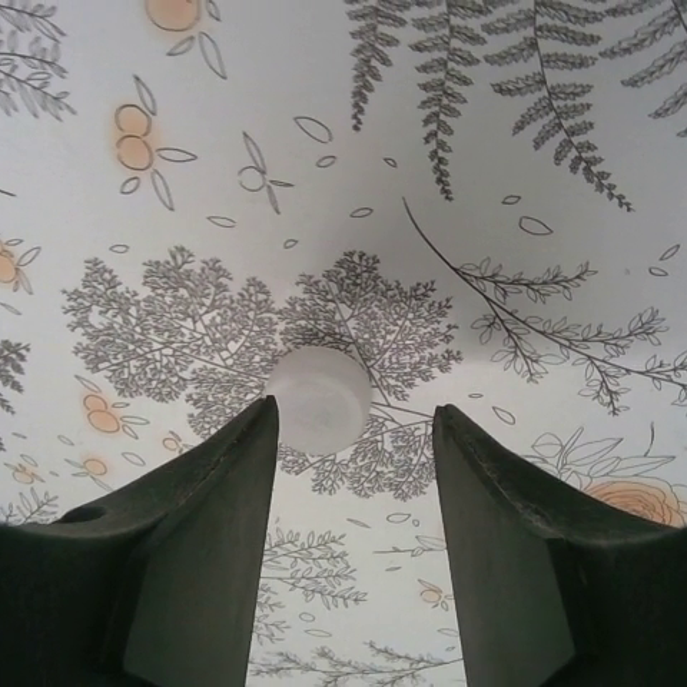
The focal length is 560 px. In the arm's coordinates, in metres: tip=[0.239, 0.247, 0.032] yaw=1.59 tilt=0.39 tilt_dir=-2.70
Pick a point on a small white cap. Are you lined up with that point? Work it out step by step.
Small white cap: at (321, 390)
Where the gripper would land: (365, 374)
Error right in the picture ≈ -0.012 m
Error up in the picture ≈ -0.003 m
Picture right, in the arm's axes = (cos(yaw), sin(yaw)) = (cos(1.59), sin(1.59)) = (-0.019, 1.000)
Picture up, in the arm's axes = (-sin(yaw), cos(yaw)) = (-1.000, -0.019)
Move = error right * picture right + error up * picture up = -0.012 * (-0.019, 1.000) + (-0.003) * (-1.000, -0.019) = (0.003, -0.012) m
Goal = tip + move = (0.239, 0.247) + (0.003, -0.012) = (0.242, 0.235) m
Distance to move = sqrt(0.003^2 + (-0.012)^2) = 0.012 m
Lined up (within 0.02 m)? 0.012 < 0.02, so yes
